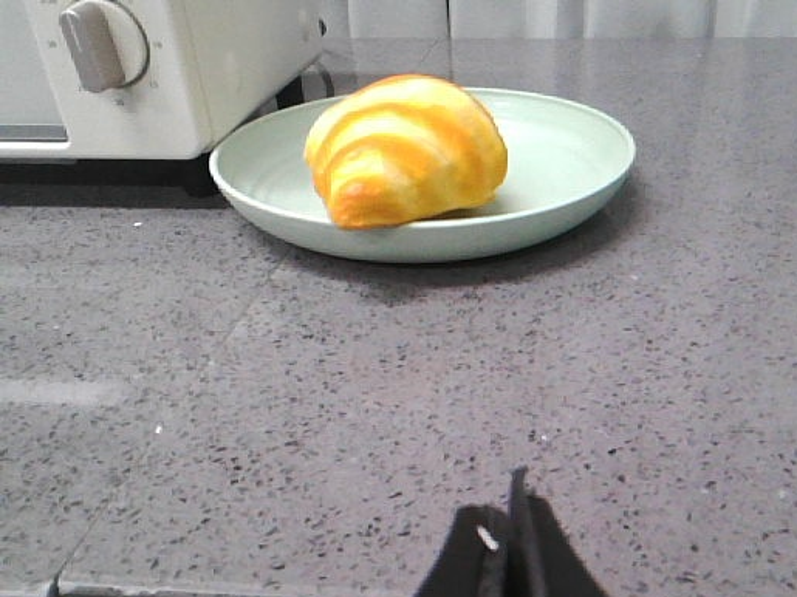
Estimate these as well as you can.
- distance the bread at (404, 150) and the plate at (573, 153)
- The plate at (573, 153) lies at a distance from the bread at (404, 150) of about 145 mm.
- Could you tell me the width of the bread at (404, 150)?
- The physical width of the bread at (404, 150) comes out to 77 mm.
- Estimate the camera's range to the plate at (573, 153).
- From where the picture was taken, the plate at (573, 153) is about 398 mm away.
